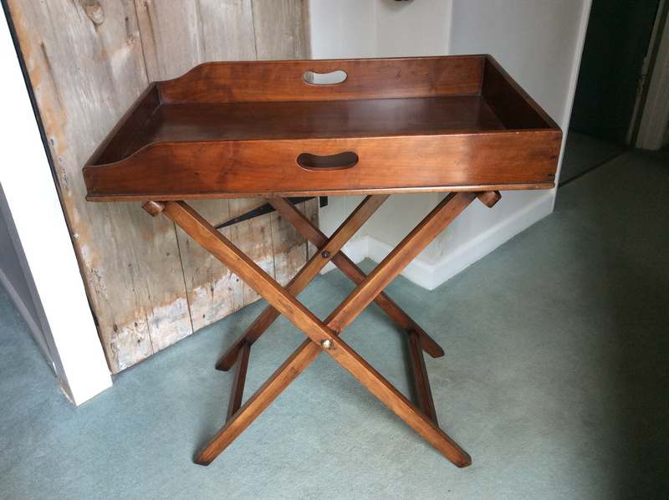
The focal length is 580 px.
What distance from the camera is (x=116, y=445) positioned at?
1.57 metres

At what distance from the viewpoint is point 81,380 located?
5.58 feet

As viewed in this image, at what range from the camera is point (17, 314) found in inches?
84.1

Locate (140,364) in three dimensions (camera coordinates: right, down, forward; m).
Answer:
(-0.63, 0.37, 1.87)

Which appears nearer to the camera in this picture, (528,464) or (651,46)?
(528,464)

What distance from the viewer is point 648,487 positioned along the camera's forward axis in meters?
1.41

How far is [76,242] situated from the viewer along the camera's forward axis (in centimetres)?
158

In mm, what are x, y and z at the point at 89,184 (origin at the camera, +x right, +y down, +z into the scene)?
(-437, -117, 1034)

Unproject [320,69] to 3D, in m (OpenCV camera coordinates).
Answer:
(-0.03, -0.44, 1.43)

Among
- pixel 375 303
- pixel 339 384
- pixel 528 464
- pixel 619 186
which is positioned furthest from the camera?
pixel 619 186

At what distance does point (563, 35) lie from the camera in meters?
2.32

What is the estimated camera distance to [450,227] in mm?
2176

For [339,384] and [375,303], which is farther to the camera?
[375,303]

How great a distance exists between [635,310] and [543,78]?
0.97m

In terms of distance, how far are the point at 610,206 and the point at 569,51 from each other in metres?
0.84

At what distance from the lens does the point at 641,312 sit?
207 centimetres

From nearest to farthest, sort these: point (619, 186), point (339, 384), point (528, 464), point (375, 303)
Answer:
point (528, 464), point (339, 384), point (375, 303), point (619, 186)

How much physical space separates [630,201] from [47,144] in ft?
8.53

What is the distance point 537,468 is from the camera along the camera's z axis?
57.5 inches

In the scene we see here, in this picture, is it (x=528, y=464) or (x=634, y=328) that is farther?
(x=634, y=328)

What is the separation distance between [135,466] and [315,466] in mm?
467

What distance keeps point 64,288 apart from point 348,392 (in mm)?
853

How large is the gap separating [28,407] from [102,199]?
0.99 m
